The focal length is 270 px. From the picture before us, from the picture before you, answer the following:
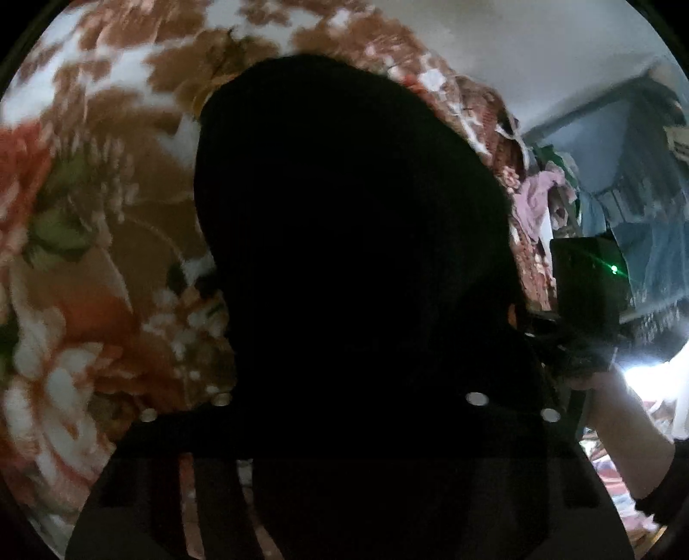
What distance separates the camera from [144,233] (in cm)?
11.5

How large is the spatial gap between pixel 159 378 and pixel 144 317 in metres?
0.032

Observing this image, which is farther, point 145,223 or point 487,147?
point 487,147

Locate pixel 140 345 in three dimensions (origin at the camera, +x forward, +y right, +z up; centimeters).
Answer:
(10.2, -10.6, -3.1)

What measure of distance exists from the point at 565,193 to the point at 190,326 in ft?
4.072

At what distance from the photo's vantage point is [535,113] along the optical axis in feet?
2.300

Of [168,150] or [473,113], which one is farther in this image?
[473,113]

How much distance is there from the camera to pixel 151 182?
12.3 cm

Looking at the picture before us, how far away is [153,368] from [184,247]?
0.069m

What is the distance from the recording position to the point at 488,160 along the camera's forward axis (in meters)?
0.608

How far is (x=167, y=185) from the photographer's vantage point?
129 millimetres

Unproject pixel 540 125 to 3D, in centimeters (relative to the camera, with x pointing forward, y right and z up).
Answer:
(77.8, 84.5, 69.8)

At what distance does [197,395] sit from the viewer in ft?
0.374

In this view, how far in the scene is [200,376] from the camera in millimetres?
118

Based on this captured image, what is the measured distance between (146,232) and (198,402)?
99 millimetres

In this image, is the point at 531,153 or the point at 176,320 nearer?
the point at 176,320

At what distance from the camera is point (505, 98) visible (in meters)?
0.628
